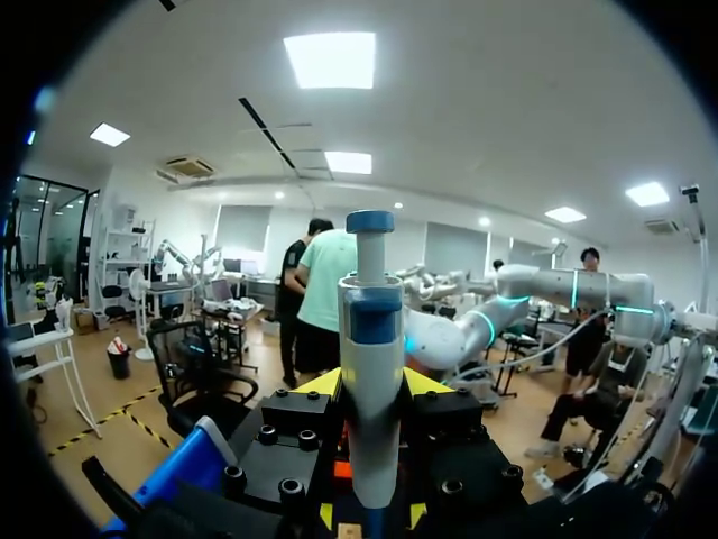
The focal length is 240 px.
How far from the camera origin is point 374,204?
4596 mm

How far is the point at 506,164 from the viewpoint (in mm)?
2231

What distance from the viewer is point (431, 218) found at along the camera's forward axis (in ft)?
16.549

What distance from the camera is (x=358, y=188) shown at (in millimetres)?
3680

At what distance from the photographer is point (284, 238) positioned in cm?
528.5

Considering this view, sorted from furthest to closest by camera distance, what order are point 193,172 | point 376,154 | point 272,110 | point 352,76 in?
point 193,172 > point 376,154 > point 272,110 > point 352,76

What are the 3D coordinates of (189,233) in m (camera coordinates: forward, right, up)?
(4.351, -4.286, 1.139)

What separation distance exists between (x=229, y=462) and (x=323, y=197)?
4.581m

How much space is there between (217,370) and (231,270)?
4.754 m

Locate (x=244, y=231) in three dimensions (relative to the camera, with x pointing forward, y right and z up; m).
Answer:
(5.279, -3.160, 1.232)

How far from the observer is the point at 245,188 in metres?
3.746

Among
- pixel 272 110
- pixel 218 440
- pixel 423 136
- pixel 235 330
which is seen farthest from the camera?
pixel 235 330

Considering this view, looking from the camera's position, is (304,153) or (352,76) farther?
(304,153)

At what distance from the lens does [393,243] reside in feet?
17.433

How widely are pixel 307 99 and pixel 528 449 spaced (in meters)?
3.398

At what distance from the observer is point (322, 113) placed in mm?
1808

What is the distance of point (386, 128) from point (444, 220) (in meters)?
3.320

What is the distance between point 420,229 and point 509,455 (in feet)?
15.955

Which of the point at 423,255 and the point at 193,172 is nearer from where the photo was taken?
the point at 193,172

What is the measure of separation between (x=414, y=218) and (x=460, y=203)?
5.153 feet

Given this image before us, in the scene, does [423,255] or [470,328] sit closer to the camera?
[470,328]

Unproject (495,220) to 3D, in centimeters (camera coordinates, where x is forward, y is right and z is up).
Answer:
(426.1, 253.4, 122.8)

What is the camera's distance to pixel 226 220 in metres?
5.249
